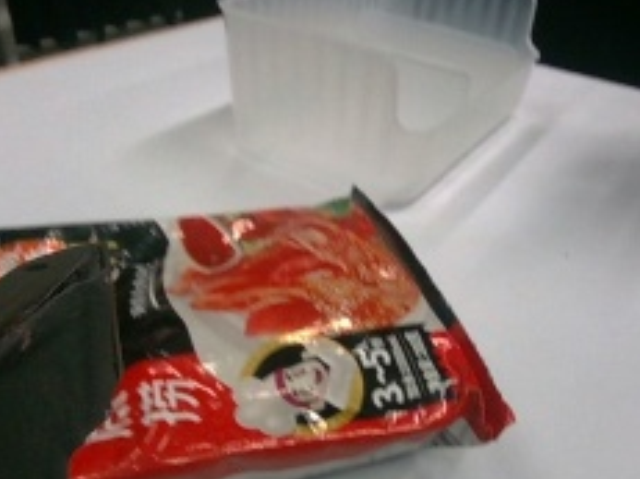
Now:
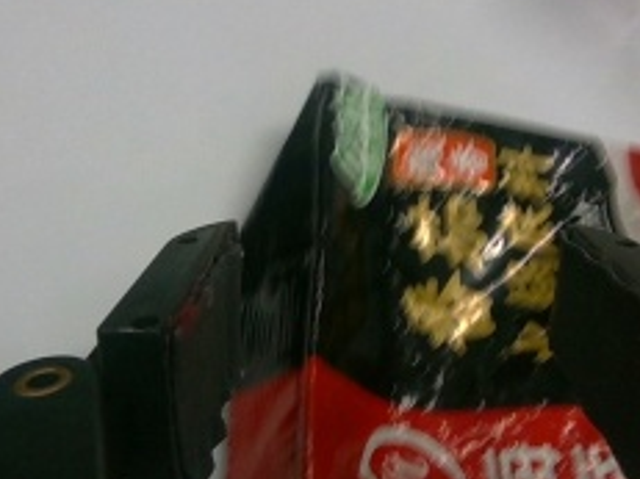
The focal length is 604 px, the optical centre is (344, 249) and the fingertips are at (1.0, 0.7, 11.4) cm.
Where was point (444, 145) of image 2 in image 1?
[19, 251]
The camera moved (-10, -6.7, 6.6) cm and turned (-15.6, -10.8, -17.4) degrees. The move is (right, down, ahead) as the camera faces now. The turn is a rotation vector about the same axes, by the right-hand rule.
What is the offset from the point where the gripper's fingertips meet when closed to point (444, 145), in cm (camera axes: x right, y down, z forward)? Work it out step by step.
Match in image 1: (19, 251)
Lens distortion: small
Without the rotation = (19, 251) rotated by (15.6, 10.8, 17.4) degrees = (177, 11)
Parallax in x = 177 − 444 = -267 px
Pixels from centre = 177 − 344 = -167 px
Depth = (focal length × move right − pixels from centre × move ahead) / parallax = (604 × (-10) − (-167) × 6.6) / (-267) = (-6040 − (-1102.2)) / (-267) = -4937.8 / (-267) = 18.5 cm
Right of the camera = (x − centre x) × depth / focal length = (444 − 344) × 18.5 / 604 = 3.1 cm
Down from the camera = (y − centre y) × depth / focal length = (145 − 249) × 18.5 / 604 = -3.2 cm
Offset = (right, down, depth) − fingertips = (3.1, -3.2, 18.5) − (1.0, 0.7, 11.4) = (2.1, -3.9, 7.1) cm
Between the fingers? no
